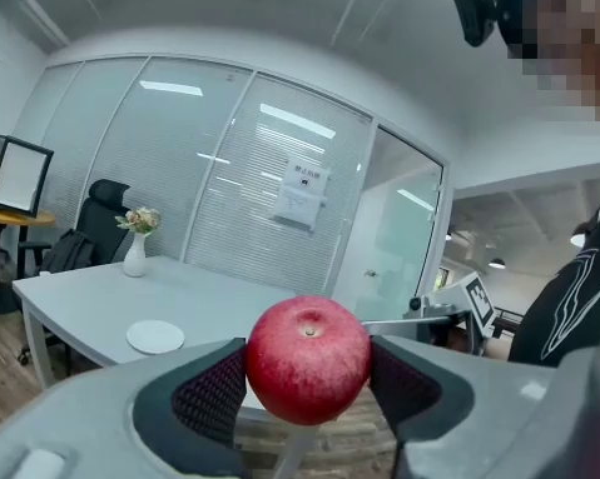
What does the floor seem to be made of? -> The floor seems to be made of wood or a wood-look material.
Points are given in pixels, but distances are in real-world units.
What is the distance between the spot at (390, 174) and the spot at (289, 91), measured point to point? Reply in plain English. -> distance from the spot at (390, 174) to the spot at (289, 91) is roughly 3.8 ft
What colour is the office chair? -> The office chair is black.
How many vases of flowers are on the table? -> There is one vase of flowers on the table.
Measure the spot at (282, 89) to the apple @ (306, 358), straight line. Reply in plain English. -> The direct distance between the spot at (282, 89) and the apple @ (306, 358) works out to 6.2 ft.
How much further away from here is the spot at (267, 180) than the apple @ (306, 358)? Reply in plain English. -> The depth gap between the apple @ (306, 358) and the farther spot at (267, 180) is 4.3 ft.
